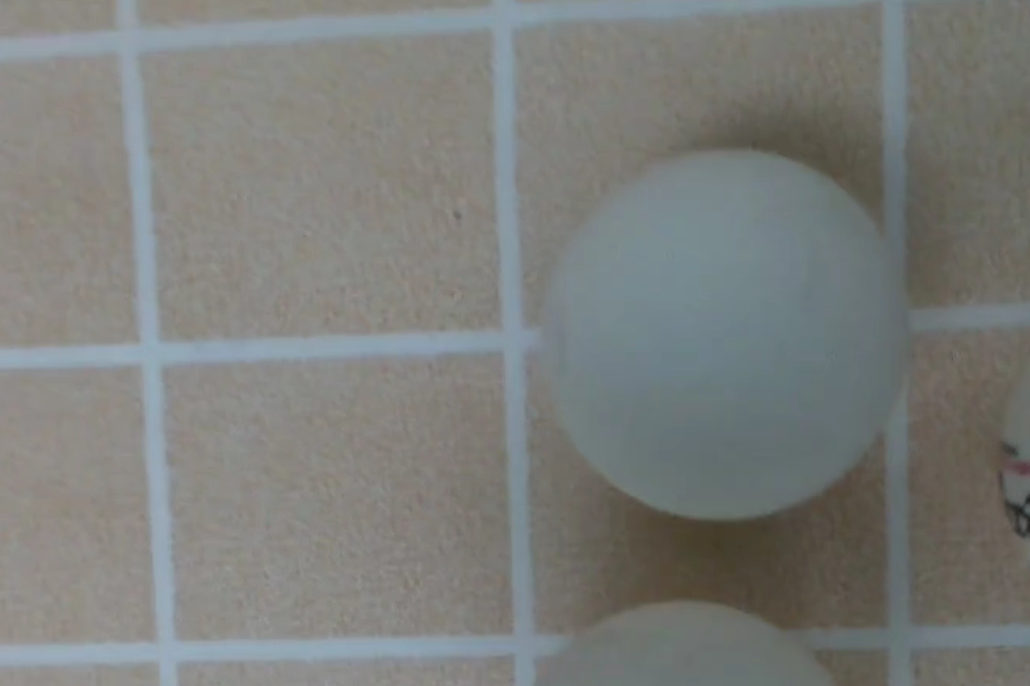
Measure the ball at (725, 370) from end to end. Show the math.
Physical size ≈ 3.8 cm
Edge pixels: (725, 151), (725, 518)
Size in the image = 518 - 151 = 367 px
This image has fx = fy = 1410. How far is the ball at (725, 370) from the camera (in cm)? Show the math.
Distance from the camera = focal length × physical size / size in the image = 1410 × 3.8 / 367 = 14.6 cm
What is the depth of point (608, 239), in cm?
14.7
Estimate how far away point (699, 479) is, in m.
0.148
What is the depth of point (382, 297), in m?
0.180
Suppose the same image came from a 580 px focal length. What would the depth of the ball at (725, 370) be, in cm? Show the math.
Distance from the camera = focal length × physical size / size in the image = 580 × 3.8 / 367 = 6.0 cm
